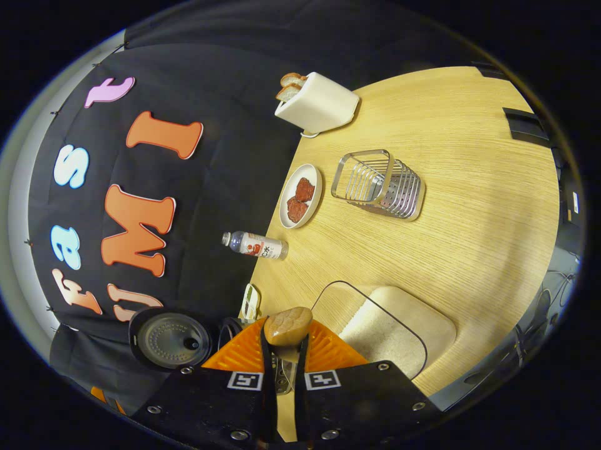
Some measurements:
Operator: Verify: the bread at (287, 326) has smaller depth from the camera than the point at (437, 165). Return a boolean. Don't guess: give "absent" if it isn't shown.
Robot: True
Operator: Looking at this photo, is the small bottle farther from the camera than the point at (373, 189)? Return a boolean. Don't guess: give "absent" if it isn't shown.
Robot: True
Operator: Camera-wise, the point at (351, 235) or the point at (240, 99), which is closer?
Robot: The point at (351, 235).
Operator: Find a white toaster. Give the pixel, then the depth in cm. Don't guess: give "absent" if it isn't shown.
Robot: (314, 103), 34.8 centimeters
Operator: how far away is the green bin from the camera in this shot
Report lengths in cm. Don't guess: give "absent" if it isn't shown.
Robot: absent
